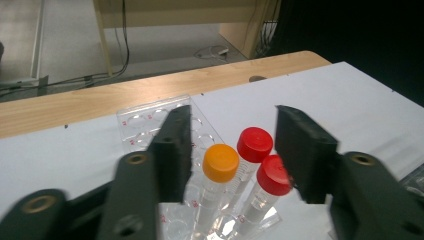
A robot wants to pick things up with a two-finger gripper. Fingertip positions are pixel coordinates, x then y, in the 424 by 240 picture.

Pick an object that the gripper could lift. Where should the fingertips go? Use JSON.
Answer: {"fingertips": [[188, 164], [297, 211]]}

